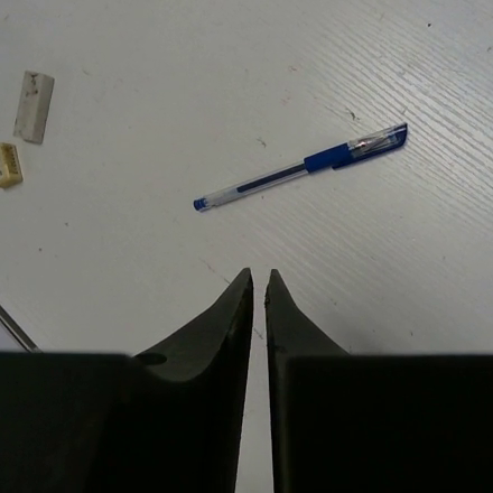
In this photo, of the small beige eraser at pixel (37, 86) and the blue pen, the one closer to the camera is the blue pen.
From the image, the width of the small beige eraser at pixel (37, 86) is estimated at 2 cm.
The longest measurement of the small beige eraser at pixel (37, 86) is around 5 cm.
